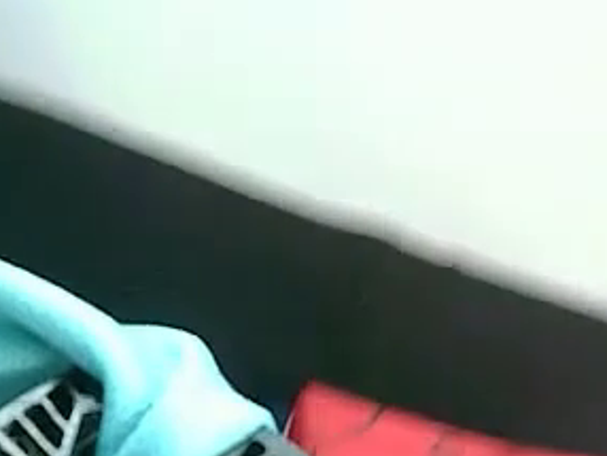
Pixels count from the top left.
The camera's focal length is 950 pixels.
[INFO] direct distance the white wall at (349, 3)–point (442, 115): 8.8 centimetres
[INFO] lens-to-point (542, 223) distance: 60.4 centimetres
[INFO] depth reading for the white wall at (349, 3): 52.3 centimetres
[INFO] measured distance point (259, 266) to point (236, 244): 1.8 centimetres
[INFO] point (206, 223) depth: 52.3 centimetres
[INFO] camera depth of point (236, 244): 52.1 centimetres
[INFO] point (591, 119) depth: 55.6 centimetres
